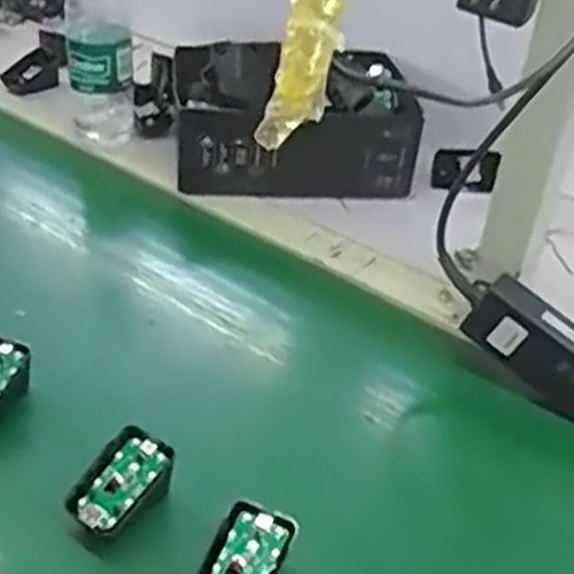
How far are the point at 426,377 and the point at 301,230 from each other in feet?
0.667

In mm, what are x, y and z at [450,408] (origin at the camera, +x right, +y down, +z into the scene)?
(129, 96, 693)

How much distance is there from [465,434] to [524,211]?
0.176 m

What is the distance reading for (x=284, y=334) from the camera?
27.91 inches

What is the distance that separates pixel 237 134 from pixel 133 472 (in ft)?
1.311

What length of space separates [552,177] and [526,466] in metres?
0.216

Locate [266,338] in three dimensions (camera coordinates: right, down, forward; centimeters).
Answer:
(-1.7, 4.2, 70.2)

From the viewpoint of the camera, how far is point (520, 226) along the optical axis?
0.656 metres

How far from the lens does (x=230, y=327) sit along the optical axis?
713 millimetres

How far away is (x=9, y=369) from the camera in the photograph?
0.612 m

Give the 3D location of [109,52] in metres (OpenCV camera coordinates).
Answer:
(-0.184, -0.243, 0.889)

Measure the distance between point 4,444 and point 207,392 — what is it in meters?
0.156

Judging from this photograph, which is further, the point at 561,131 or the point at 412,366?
the point at 412,366

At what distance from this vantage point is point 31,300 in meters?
0.792

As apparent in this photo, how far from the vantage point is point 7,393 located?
613 mm

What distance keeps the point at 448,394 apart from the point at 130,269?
1.050 ft

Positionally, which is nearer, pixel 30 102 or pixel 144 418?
pixel 144 418

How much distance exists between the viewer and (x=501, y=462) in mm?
669

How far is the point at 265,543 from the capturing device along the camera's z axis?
50.4 centimetres

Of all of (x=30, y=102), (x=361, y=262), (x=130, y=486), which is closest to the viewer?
(x=130, y=486)

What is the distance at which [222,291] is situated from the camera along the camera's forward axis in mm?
767

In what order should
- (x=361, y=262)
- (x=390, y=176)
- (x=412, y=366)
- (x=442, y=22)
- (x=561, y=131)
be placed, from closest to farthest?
(x=561, y=131) < (x=412, y=366) < (x=361, y=262) < (x=390, y=176) < (x=442, y=22)
